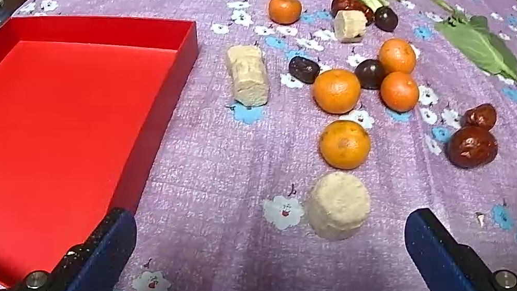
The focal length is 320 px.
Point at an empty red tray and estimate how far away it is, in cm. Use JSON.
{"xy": [34, 125], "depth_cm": 20.7}
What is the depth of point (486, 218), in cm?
19.1
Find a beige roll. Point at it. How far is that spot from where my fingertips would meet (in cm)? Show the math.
Where the fingertips would meet: pixel (270, 200), depth ≈ 13.1 cm
Beige roll: pixel (338, 206), depth ≈ 16.3 cm
Ahead = object depth - fingertip depth = 16.3 - 13.1 = 3.2 cm
Right of the fingertips ≈ 3.6 cm
Down from the fingertips ≈ 1.3 cm
Distance = √(ahead² + right² + down²) = √(3.2² + 3.6² + 1.3²) = 5.0 cm
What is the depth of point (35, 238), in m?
0.15
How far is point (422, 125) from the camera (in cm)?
24.3
